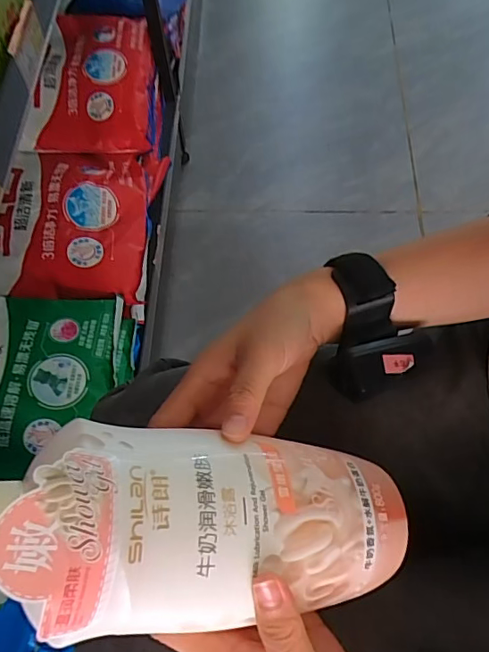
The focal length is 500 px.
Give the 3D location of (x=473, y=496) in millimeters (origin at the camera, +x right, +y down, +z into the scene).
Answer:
(169, 126, 364)

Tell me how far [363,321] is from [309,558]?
16.0 cm

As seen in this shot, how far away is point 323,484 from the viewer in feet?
0.819

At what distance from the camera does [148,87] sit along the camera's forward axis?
827 millimetres

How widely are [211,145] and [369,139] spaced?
33.6 centimetres

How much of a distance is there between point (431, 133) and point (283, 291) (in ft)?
3.034

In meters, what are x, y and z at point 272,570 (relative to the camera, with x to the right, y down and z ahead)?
(0.013, 0.109, 0.218)

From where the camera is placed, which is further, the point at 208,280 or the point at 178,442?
the point at 208,280

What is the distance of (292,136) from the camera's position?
109.7 cm

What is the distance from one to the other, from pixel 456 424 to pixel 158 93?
2.563 ft

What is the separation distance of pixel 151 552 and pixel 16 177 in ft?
2.340

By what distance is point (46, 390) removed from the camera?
0.583 meters

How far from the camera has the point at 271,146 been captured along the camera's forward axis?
3.579 ft

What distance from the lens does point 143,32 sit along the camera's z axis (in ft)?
2.777

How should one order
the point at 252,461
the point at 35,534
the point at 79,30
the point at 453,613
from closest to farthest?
1. the point at 35,534
2. the point at 252,461
3. the point at 453,613
4. the point at 79,30

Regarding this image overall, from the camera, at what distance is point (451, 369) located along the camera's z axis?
359mm

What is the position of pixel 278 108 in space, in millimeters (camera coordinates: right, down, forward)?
(78, -493, 1156)

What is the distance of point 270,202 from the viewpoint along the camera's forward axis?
1.021 m

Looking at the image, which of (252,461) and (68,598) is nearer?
(68,598)

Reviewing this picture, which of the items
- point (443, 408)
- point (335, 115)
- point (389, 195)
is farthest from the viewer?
point (335, 115)

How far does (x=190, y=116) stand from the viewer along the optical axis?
109.0 cm

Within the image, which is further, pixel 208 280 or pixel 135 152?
pixel 208 280

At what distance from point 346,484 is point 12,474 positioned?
44.1cm
